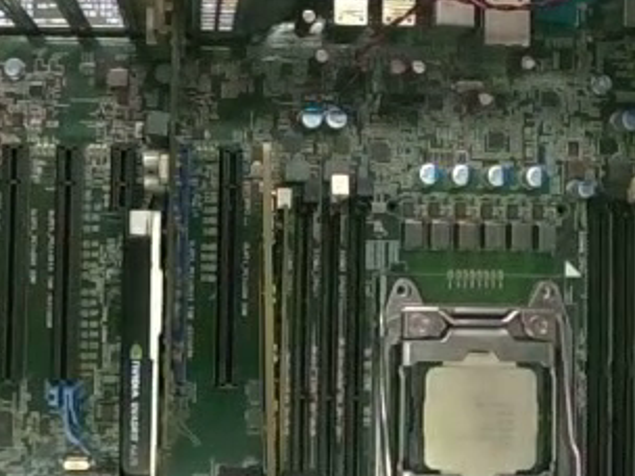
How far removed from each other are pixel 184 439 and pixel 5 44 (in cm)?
16.6

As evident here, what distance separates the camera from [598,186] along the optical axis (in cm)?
33.5

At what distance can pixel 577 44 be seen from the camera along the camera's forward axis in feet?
1.101

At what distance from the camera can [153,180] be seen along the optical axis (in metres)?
0.256

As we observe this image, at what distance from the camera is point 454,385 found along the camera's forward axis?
0.322m

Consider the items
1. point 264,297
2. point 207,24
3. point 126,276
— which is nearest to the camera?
point 126,276

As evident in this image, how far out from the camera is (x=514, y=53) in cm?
33.0

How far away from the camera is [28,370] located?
0.306m

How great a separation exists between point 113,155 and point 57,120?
1.09 inches

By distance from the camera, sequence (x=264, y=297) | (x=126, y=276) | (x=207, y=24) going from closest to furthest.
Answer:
(x=126, y=276), (x=207, y=24), (x=264, y=297)

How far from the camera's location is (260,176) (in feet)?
1.041

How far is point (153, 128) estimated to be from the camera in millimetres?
251

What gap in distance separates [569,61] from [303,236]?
4.94 inches

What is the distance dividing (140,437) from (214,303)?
0.080 meters

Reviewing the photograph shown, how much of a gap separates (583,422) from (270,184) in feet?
0.500

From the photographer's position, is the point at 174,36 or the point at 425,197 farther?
the point at 425,197

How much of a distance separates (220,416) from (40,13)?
0.535 ft

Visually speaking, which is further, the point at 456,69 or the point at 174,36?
the point at 456,69

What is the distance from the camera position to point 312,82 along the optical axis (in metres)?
0.320

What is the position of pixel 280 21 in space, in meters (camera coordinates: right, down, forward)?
(-0.014, -0.084, 0.317)

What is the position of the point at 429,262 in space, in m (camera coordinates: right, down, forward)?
(0.042, 0.009, 0.328)

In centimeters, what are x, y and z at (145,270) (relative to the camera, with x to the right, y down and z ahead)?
(-5.1, 1.0, 24.3)

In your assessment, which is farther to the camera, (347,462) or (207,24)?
(347,462)
